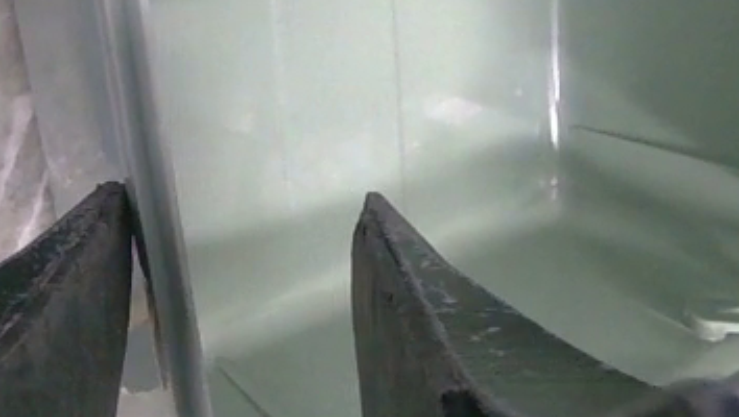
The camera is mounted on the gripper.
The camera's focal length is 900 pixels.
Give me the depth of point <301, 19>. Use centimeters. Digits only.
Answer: 25.7
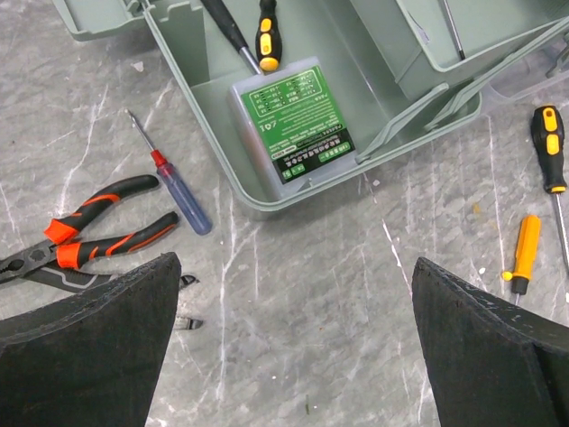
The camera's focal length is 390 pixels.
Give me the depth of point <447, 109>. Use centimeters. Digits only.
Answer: 30.6
